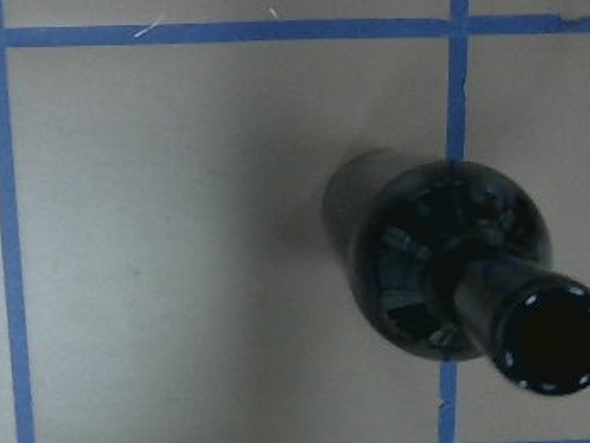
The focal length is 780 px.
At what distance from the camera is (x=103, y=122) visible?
41.3cm

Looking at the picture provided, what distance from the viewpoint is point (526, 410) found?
1.477ft

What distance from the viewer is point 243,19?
0.409 m

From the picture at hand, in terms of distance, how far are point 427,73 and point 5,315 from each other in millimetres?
264

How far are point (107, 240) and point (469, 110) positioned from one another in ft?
0.681

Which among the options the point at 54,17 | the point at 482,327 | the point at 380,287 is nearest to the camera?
the point at 482,327

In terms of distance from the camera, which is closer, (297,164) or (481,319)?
(481,319)

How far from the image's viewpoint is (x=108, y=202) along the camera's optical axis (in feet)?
1.376

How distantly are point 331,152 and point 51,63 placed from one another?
154mm

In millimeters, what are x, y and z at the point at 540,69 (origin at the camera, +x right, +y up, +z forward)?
(130, 80, 421)

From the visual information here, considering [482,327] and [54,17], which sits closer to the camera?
[482,327]

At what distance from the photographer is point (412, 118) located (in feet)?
1.383

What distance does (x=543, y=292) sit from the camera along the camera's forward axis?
0.596ft

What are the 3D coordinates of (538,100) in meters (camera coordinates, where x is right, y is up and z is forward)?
(0.130, 0.065, 0.424)

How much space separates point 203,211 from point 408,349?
18.1 centimetres

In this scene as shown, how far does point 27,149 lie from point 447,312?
26.6 cm

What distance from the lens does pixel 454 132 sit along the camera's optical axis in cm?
42.4

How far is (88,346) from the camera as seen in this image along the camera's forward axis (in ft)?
1.412

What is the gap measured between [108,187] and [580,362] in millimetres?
295

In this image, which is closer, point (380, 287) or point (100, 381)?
point (380, 287)

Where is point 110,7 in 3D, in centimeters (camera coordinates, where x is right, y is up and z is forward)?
(-9.5, 11.0, 40.5)

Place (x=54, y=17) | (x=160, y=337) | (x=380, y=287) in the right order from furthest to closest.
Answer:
(x=160, y=337)
(x=54, y=17)
(x=380, y=287)

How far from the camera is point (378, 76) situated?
417 mm
